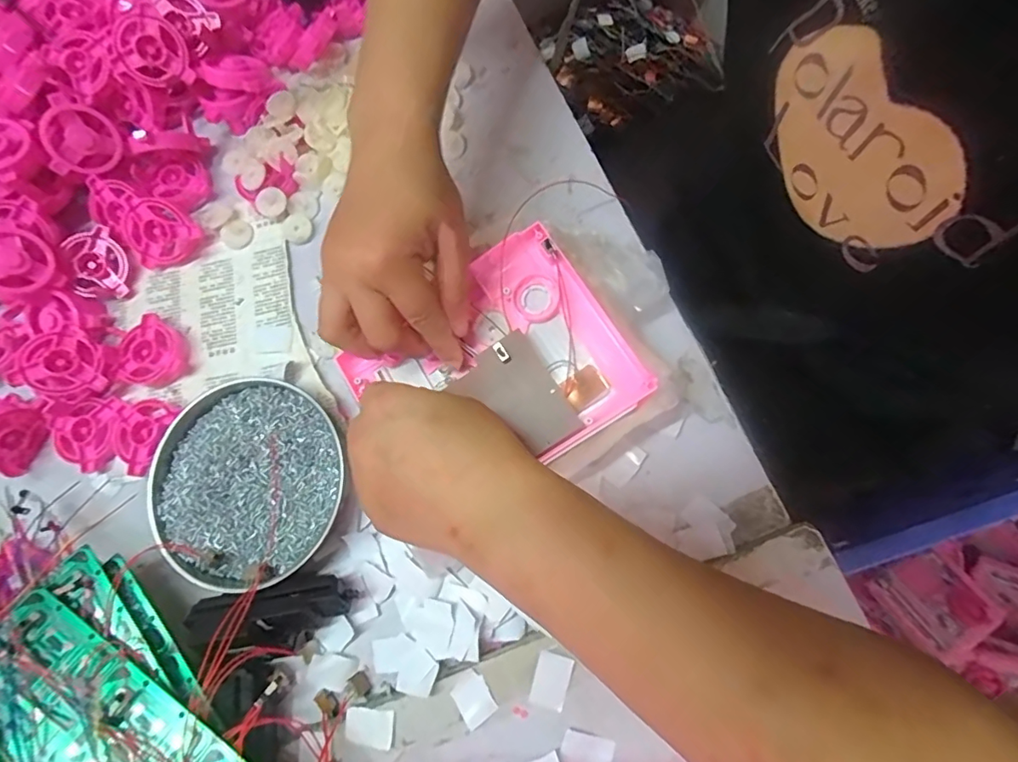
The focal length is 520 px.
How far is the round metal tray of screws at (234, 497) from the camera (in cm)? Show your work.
Edge pixels: (240, 378), (240, 592)
Actual size ≈ 14.6 cm
Size in the image = 592 - 378 = 214 px
Depth = focal length * actual size / size in the image = 520 * 14.6 / 214 = 35.5 cm
